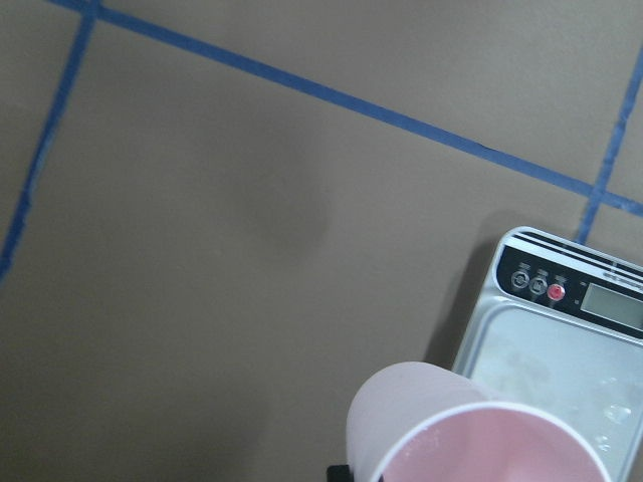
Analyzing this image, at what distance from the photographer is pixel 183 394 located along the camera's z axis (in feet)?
1.154

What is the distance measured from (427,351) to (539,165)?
0.549ft

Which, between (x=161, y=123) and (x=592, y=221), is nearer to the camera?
(x=161, y=123)

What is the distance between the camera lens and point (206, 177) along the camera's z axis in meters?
0.344

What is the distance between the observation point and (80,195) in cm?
33.8

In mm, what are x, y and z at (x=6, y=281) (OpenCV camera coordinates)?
(-230, 28, 339)

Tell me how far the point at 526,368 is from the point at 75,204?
34.5cm

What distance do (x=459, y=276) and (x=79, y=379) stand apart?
29.5 centimetres

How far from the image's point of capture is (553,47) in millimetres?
353

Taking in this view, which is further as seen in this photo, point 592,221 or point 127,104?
point 592,221

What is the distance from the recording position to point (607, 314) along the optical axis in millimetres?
349

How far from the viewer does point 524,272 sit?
0.344m

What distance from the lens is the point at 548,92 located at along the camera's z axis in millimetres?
355

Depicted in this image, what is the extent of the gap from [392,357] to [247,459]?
0.444 ft

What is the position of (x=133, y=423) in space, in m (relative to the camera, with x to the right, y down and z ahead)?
(-0.142, 0.135, 0.350)

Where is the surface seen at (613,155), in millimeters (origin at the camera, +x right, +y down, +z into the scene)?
(226, -69, 361)

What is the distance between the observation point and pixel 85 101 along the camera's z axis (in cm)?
33.4

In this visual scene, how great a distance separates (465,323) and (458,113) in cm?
16.1

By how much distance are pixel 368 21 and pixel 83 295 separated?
0.954 ft

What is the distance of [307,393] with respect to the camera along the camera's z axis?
357mm
